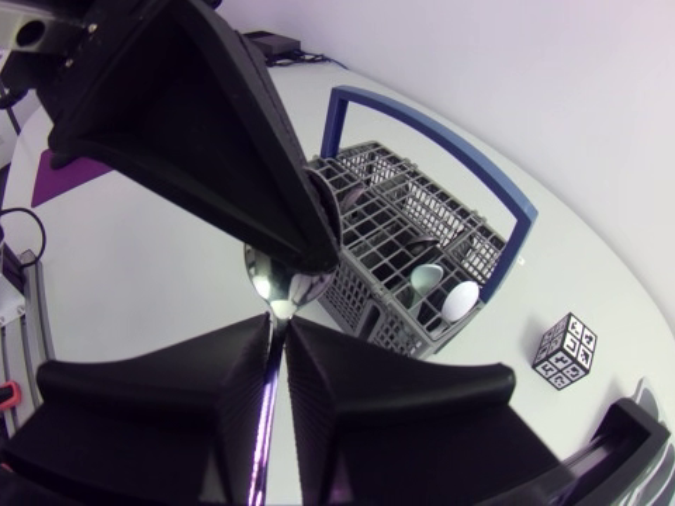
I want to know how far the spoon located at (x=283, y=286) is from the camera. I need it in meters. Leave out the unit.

0.099

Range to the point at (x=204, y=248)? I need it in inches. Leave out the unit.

15.4

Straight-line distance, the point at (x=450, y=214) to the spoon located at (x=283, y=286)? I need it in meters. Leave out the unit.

0.249

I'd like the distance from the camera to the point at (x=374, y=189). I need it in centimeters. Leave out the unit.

31.0

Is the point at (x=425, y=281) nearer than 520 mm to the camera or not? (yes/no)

Yes

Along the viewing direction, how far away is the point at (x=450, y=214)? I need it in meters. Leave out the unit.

0.306

